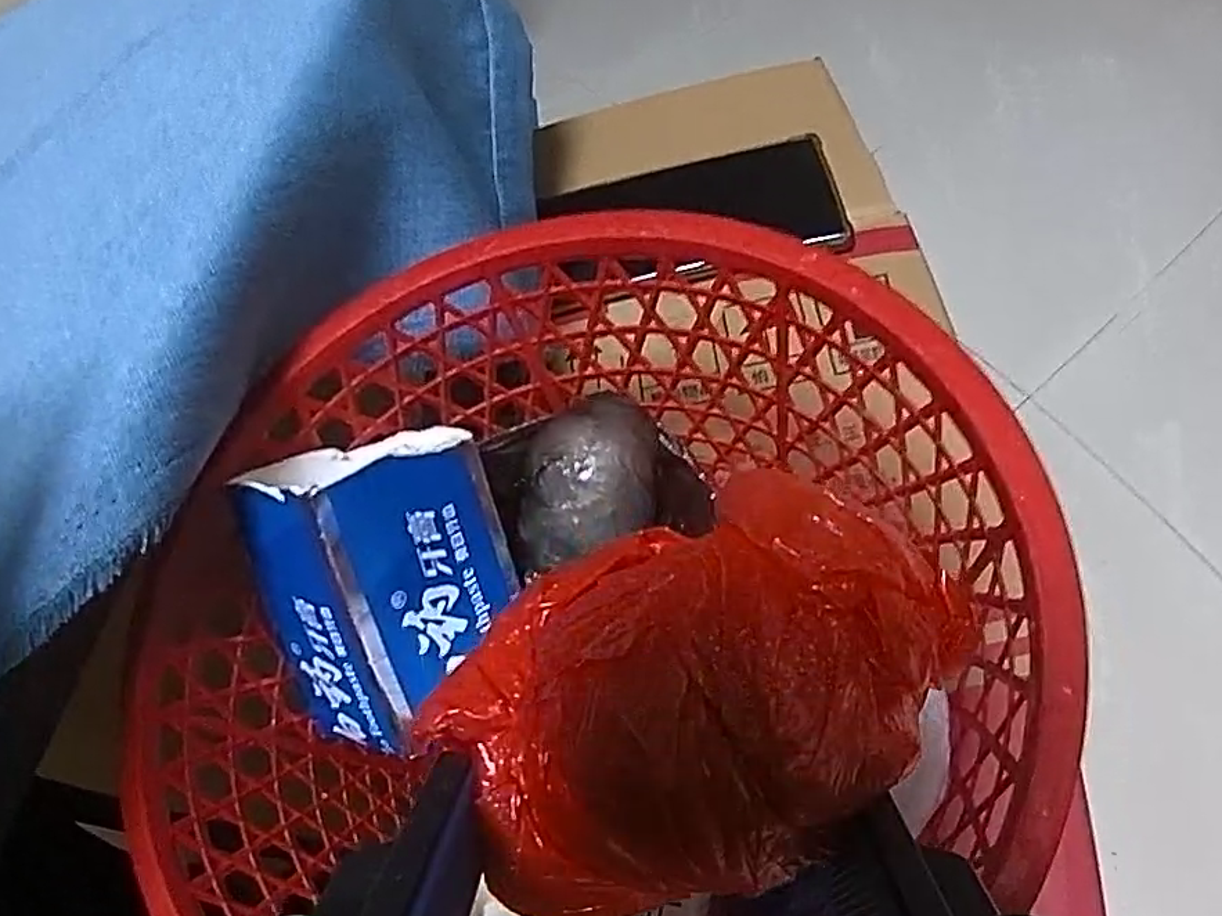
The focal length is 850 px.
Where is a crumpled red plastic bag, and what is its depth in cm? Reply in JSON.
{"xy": [699, 693], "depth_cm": 9.7}
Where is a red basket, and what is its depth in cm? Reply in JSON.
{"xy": [990, 458], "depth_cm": 17.5}
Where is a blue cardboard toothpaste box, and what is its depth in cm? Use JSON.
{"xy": [381, 583], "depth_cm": 23.1}
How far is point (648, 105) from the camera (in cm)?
42.6
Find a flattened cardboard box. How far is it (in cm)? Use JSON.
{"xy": [865, 217], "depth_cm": 37.1}
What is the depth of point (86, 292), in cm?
21.3
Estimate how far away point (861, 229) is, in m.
0.370
